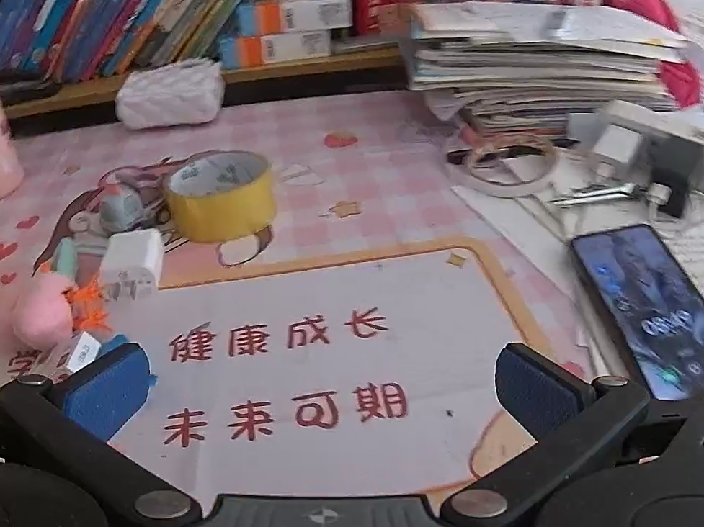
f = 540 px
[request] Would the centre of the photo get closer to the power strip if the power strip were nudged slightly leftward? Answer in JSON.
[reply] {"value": "yes"}
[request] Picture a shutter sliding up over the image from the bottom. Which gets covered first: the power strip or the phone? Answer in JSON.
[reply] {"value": "the phone"}
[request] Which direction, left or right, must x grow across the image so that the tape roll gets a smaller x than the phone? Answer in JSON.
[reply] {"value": "right"}
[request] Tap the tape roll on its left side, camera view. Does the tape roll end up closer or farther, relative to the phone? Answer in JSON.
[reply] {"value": "closer"}
